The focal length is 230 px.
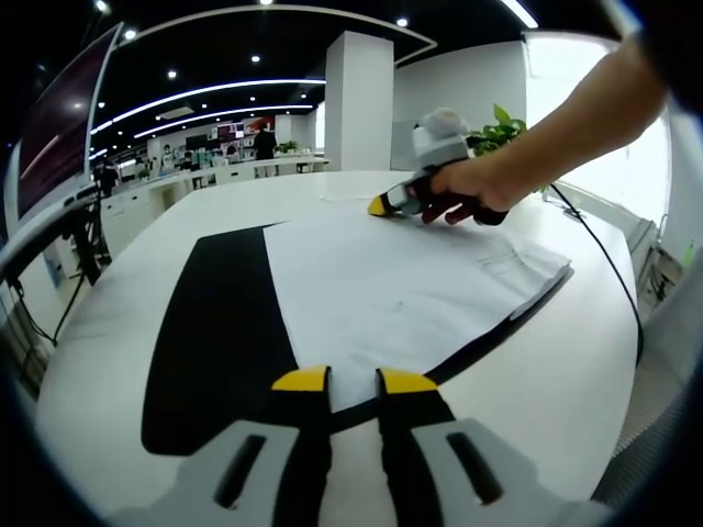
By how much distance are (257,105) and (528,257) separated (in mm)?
7145

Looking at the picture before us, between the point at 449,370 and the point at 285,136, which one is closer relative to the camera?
the point at 449,370

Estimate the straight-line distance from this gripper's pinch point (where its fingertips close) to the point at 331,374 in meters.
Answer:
0.016

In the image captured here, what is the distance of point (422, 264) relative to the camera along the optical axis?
0.223m

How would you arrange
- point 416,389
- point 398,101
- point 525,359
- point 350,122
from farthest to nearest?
point 398,101
point 350,122
point 525,359
point 416,389

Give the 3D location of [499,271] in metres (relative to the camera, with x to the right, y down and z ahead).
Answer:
(0.149, 0.008, 0.205)

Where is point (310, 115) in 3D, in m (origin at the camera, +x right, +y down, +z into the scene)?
(-1.296, -4.364, 5.741)

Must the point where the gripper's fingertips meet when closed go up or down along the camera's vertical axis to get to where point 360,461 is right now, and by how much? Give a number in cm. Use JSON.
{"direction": "down", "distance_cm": 3.1}

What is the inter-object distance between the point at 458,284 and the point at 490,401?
110 millimetres

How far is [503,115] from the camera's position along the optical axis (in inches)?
26.05

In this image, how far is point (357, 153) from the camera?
266.9 centimetres

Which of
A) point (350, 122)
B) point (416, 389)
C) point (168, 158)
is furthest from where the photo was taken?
point (168, 158)

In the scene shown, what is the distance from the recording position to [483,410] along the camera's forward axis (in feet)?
0.308

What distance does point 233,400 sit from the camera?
99mm

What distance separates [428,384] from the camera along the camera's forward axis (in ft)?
0.289

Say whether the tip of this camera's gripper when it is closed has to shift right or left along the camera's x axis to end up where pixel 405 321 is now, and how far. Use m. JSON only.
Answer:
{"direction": "right", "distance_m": 0.033}

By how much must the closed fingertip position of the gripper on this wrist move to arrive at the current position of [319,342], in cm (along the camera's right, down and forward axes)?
(-2.6, -0.8, 2.6)

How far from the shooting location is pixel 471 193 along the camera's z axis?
22.8 centimetres

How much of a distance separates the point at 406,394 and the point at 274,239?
0.850 feet

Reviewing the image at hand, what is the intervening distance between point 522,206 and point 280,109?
691.5cm

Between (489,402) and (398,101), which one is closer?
(489,402)

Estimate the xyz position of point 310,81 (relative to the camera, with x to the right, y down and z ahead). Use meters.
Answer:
(-0.952, -3.944, 3.806)

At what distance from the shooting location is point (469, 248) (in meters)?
0.251

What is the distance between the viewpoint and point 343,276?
0.210 m

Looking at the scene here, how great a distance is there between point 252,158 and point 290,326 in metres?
4.662

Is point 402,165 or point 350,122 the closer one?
point 350,122

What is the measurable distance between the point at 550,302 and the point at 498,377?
0.131 meters
